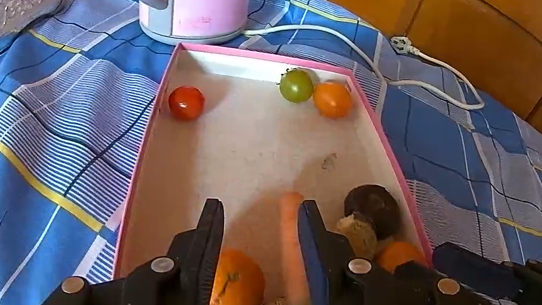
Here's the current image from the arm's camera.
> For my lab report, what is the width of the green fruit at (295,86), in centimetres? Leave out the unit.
3.3
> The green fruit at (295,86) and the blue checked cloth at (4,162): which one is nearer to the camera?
blue checked cloth
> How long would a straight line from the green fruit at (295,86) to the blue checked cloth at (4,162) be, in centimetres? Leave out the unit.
26.4
